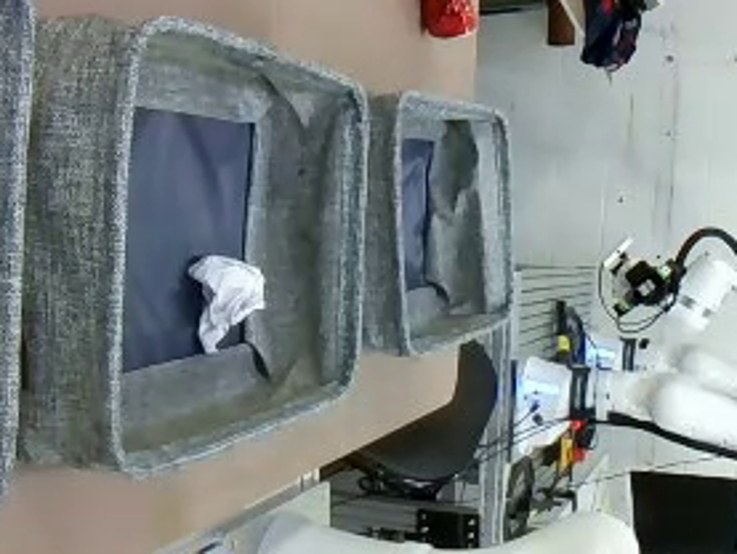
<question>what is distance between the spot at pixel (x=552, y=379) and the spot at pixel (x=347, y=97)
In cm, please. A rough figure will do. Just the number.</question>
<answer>157</answer>
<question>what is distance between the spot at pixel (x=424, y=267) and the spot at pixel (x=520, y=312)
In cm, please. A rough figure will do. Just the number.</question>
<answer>124</answer>
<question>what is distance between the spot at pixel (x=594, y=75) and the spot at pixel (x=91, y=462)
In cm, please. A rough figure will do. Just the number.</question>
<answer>358</answer>
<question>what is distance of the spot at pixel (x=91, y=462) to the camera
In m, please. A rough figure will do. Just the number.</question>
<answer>0.44</answer>
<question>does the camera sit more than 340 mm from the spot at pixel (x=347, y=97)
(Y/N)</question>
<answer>Y.</answer>
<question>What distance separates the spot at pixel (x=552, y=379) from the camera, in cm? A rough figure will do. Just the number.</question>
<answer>213</answer>
